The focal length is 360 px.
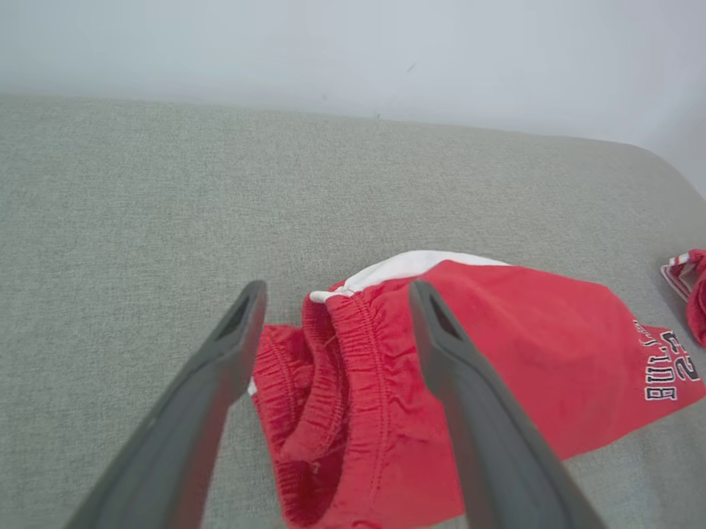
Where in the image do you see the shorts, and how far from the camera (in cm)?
(526, 353), 17.9 cm

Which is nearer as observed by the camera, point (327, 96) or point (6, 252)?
point (6, 252)

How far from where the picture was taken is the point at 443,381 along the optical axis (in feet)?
0.261

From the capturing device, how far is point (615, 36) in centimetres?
52.4

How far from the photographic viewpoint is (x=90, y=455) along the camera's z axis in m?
0.163

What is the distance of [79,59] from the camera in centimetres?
38.5

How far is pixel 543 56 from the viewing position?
1.736ft

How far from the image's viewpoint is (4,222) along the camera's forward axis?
0.700 ft

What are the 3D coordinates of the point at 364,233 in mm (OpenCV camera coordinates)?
(8, -24, 277)

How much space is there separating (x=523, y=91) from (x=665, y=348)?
0.474 m

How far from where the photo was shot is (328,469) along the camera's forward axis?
0.162 meters

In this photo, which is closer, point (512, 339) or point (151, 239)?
point (512, 339)

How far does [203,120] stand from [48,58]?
0.248 meters

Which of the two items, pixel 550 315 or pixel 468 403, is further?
pixel 550 315

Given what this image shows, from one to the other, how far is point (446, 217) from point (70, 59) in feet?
1.511

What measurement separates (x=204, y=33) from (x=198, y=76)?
55 millimetres

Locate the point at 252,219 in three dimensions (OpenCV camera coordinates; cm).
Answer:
(-7.4, -3.3, 25.9)

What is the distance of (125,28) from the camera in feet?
1.222
